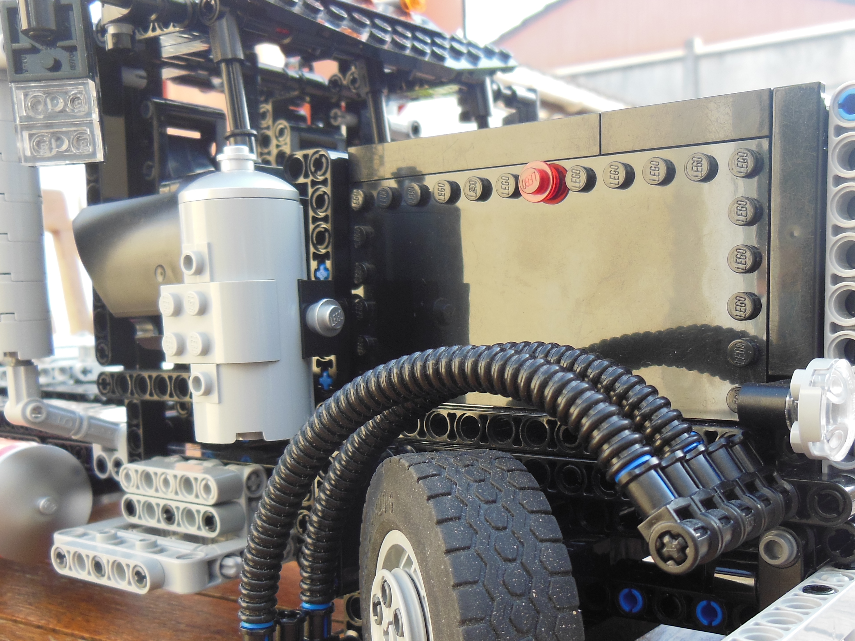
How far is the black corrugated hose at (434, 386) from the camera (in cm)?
16.2
